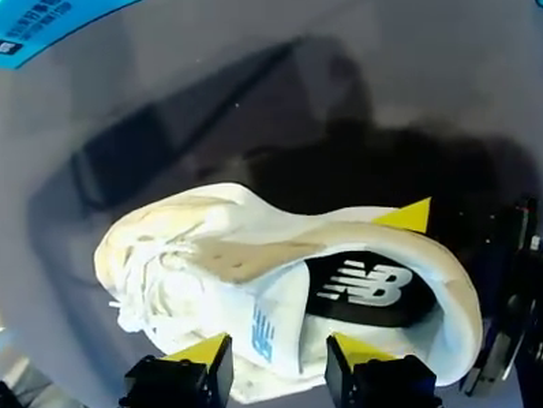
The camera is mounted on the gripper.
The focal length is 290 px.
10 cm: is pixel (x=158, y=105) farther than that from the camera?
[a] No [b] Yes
[b] Yes
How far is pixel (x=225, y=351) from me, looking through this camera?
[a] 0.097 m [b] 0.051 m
[a] 0.097 m
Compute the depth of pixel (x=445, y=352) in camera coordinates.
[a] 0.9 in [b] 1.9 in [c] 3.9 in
[c] 3.9 in
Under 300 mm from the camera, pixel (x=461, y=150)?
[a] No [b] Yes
[b] Yes
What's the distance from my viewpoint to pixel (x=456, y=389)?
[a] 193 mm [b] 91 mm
[a] 193 mm
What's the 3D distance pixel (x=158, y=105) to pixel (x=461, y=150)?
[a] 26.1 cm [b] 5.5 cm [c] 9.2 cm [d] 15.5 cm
[a] 26.1 cm
